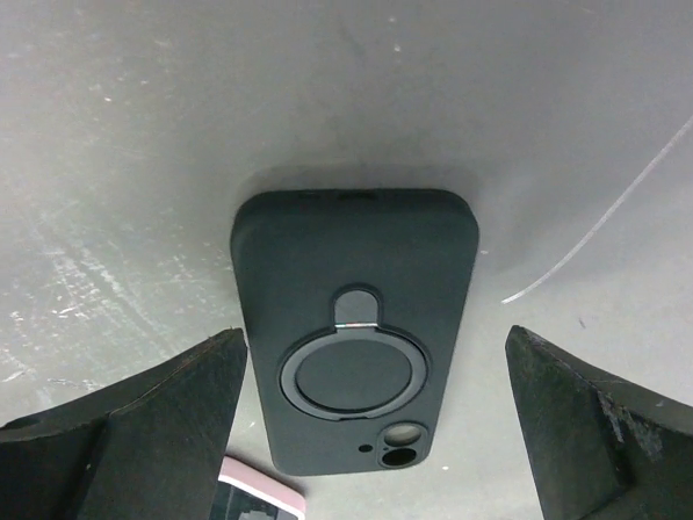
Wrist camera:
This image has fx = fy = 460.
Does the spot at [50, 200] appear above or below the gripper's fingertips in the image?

above

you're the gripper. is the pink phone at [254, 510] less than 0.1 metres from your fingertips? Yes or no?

no

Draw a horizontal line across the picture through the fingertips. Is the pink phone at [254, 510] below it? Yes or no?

yes

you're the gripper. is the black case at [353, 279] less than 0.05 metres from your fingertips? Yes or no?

yes

